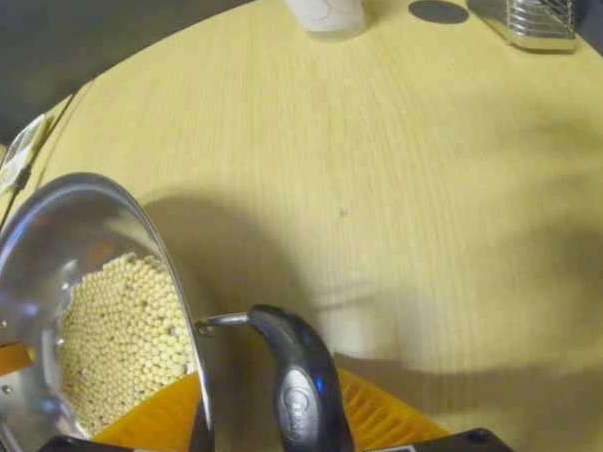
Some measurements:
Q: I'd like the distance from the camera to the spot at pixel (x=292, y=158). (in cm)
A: 20.2 centimetres
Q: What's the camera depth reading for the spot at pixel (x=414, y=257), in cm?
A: 15.6 centimetres
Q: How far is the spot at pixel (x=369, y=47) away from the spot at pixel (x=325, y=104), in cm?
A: 7.9 centimetres
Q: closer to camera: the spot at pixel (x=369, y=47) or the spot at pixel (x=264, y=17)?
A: The spot at pixel (x=369, y=47)
